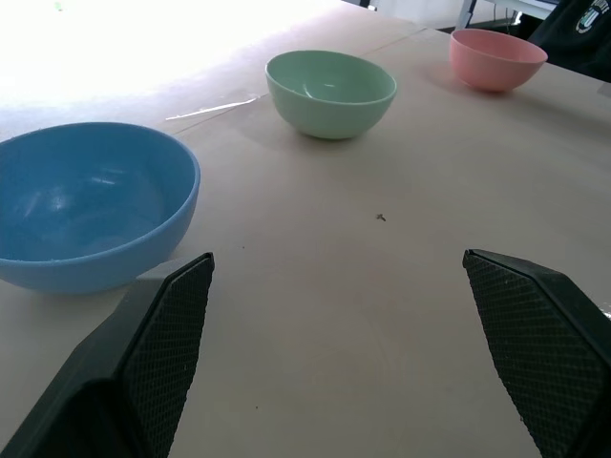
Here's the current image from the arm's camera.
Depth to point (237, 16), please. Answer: 64.9 cm.
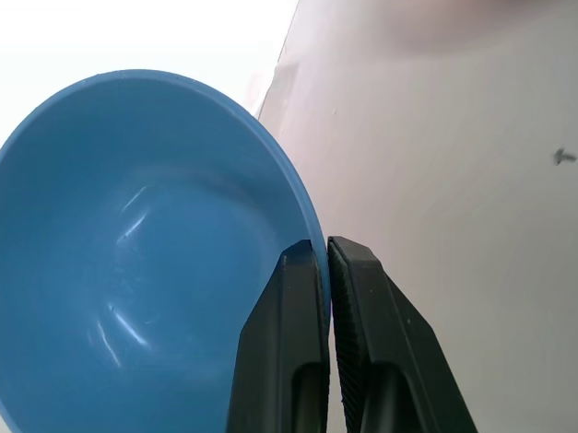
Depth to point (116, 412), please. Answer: 13.9 cm.
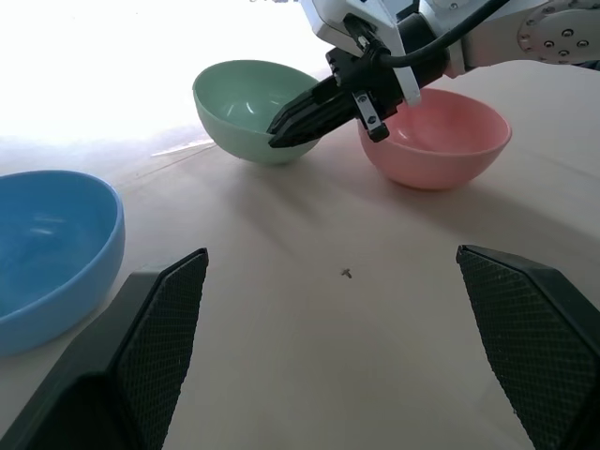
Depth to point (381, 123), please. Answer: 25.7 cm.
